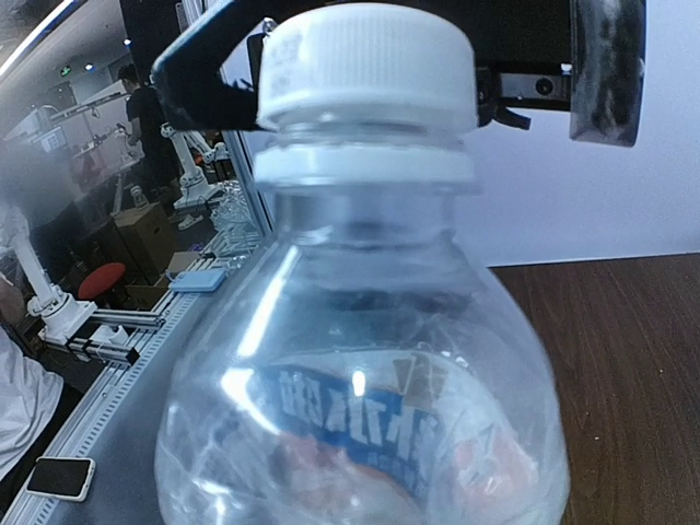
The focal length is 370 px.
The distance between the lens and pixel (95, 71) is 2.713m.
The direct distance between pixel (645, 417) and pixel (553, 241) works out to 0.401m.
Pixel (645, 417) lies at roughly 0.336m from the camera.
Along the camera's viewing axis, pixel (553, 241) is 0.660m out.
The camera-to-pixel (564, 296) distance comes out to 0.551m.
